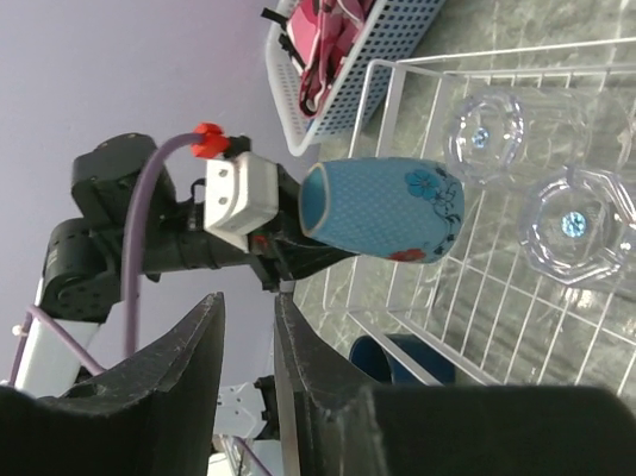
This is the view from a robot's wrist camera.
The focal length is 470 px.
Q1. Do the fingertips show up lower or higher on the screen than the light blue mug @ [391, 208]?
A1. Lower.

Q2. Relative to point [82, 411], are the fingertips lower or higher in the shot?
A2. Higher.

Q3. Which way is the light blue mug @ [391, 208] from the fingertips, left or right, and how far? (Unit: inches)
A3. 3.7 to the right

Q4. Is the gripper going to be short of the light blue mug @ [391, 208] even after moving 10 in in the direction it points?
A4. No.

